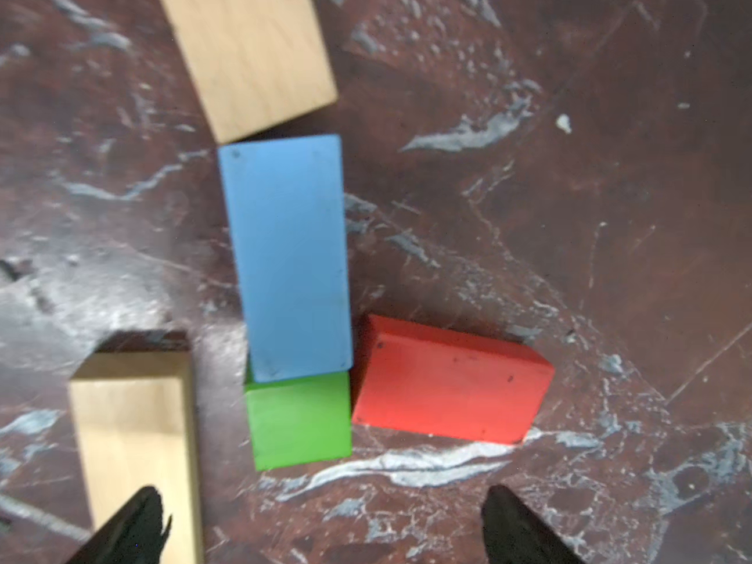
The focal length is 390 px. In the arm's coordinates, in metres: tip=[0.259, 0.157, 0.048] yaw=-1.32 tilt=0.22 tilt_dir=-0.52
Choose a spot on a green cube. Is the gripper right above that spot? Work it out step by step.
Green cube: at (297, 410)
Spot straight below the gripper: (311, 433)
Error right in the picture ≈ -0.004 m
Error up in the picture ≈ 0.008 m
Picture right, in the arm's axes = (cos(yaw), sin(yaw)) = (cos(-1.32), sin(-1.32)) = (0.248, -0.969)
Picture up, in the arm's axes = (-sin(yaw), cos(yaw)) = (0.969, 0.248)
Move = error right · picture right + error up · picture up = -0.004 · (0.248, -0.969) + 0.008 · (0.969, 0.248) = (0.007, 0.006) m
Goal = tip + move = (0.259, 0.157) + (0.007, 0.006) = (0.266, 0.163) m
Distance to move = √(0.007² + 0.006²) = 0.009 m
Lined up (within 0.02 m)? 0.009 < 0.02, so yes
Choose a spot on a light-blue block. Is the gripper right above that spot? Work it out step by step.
Light-blue block: at (281, 178)
Spot straight below the gripper: (311, 433)
Error right in the picture ≈ -0.007 m
Error up in the picture ≈ 0.071 m
Picture right, in the arm's axes = (cos(yaw), sin(yaw)) = (cos(-1.32), sin(-1.32)) = (0.248, -0.969)
Picture up, in the arm's axes = (-sin(yaw), cos(yaw)) = (0.969, 0.248)
Move = error right · picture right + error up · picture up = -0.007 · (0.248, -0.969) + 0.071 · (0.969, 0.248) = (0.067, 0.024) m
Goal = tip + move = (0.259, 0.157) + (0.067, 0.024) = (0.326, 0.181) m
Distance to move = √(0.067² + 0.024²) = 0.071 m
Lined up (within 0.02 m)? 0.071 ≥ 0.02, so no
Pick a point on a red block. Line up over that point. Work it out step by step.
Red block: at (436, 381)
Spot straight below the gripper: (311, 433)
Error right in the picture ≈ 0.039 m
Error up in the picture ≈ 0.015 m
Picture right, in the arm's axes = (cos(yaw), sin(yaw)) = (cos(-1.32), sin(-1.32)) = (0.248, -0.969)
Picture up, in the arm's axes = (-sin(yaw), cos(yaw)) = (0.969, 0.248)
Move = error right · picture right + error up · picture up = 0.039 · (0.248, -0.969) + 0.015 · (0.969, 0.248) = (0.024, -0.034) m
Goal = tip + move = (0.259, 0.157) + (0.024, -0.034) = (0.283, 0.123) m
Distance to move = √(0.024² + (-0.034)²) = 0.042 m
Already lined up (within 0.02 m)? 0.042 ≥ 0.02, so no
